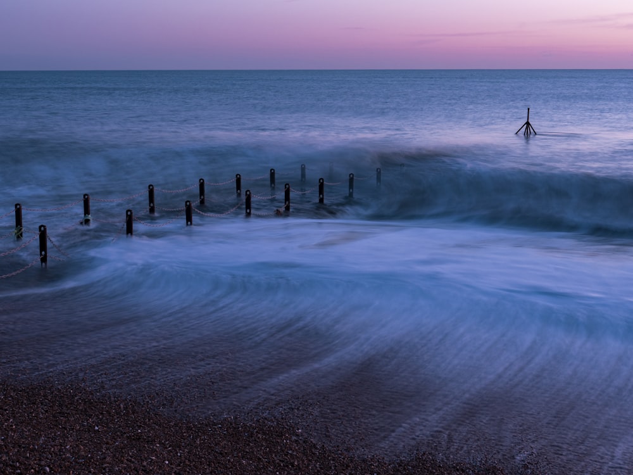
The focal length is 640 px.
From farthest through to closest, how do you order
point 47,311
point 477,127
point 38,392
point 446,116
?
1. point 446,116
2. point 477,127
3. point 47,311
4. point 38,392

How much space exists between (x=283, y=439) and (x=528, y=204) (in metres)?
18.0

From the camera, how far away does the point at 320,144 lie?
37.3m

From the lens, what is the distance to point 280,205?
21.0 meters

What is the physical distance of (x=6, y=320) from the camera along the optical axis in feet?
30.0

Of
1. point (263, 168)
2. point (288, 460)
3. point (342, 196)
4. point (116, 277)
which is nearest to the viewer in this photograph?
point (288, 460)

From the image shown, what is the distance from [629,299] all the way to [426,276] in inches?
133

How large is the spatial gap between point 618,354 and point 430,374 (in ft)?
8.98

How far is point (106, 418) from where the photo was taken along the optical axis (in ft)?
20.7

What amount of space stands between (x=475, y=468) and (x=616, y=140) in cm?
3867

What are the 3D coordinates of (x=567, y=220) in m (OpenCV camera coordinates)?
(7.78, -0.54, 19.95)

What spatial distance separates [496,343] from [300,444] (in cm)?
388

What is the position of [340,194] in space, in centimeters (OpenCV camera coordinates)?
(86, -157, 2325)

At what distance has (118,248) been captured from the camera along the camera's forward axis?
13.9 meters

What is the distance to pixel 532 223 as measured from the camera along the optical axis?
1986 cm

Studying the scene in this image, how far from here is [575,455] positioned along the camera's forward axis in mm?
5977

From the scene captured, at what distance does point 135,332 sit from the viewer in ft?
28.9

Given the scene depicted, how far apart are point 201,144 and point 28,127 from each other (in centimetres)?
1579

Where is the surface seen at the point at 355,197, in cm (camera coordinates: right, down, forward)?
(137, -139, 2267)

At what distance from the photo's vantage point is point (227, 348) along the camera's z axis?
328 inches

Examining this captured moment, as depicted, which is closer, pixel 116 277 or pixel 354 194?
pixel 116 277

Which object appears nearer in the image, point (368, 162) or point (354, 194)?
point (354, 194)

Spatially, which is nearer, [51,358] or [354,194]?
[51,358]
